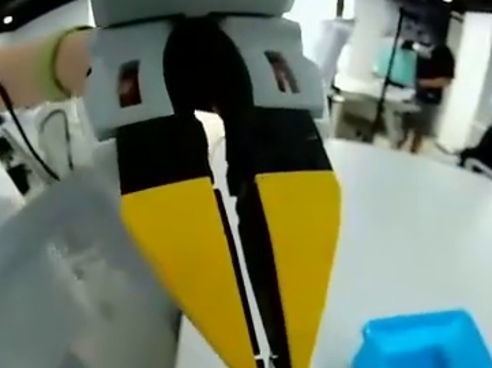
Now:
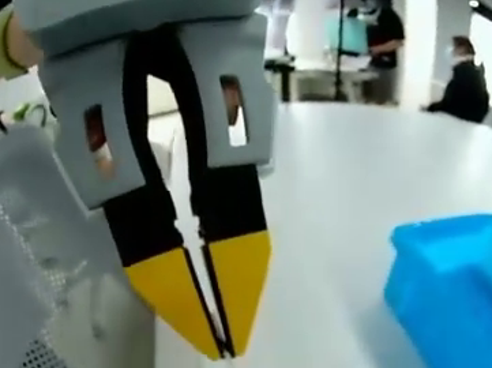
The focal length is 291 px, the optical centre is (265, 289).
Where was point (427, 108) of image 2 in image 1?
[461, 153]
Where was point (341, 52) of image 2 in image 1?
[388, 81]
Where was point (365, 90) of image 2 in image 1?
[406, 121]
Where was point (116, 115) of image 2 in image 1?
moved
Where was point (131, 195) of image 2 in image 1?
moved
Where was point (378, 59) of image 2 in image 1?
[423, 93]
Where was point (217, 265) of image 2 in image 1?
moved
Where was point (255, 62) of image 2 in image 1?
moved
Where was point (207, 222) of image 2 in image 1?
moved
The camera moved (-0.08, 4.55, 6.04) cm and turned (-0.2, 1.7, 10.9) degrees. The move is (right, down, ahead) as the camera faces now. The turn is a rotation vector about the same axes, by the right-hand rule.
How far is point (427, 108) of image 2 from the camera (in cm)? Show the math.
In image 1: (461, 153)
Lens distortion: too large to triangulate
Depth ≈ 131.6 cm
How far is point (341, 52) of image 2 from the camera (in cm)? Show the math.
In image 1: (388, 81)
Lens distortion: too large to triangulate
Depth ≈ 132.7 cm
